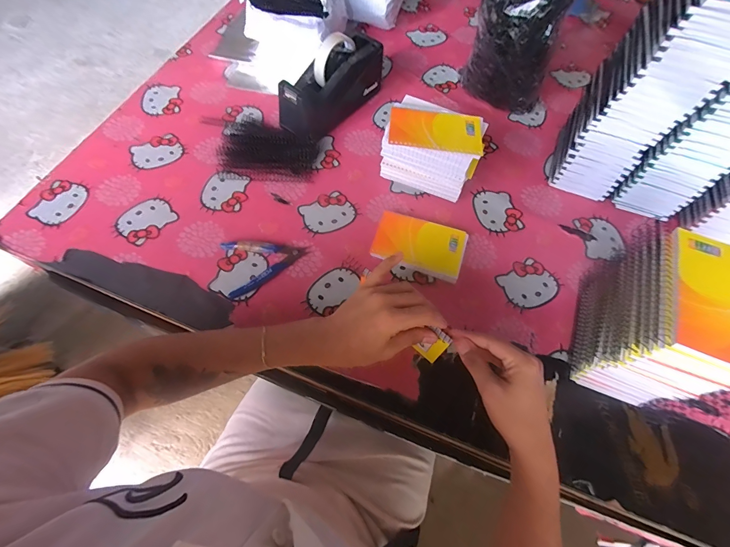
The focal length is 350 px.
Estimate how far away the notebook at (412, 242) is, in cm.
52.1
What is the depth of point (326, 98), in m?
0.550
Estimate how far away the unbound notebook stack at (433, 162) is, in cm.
53.7
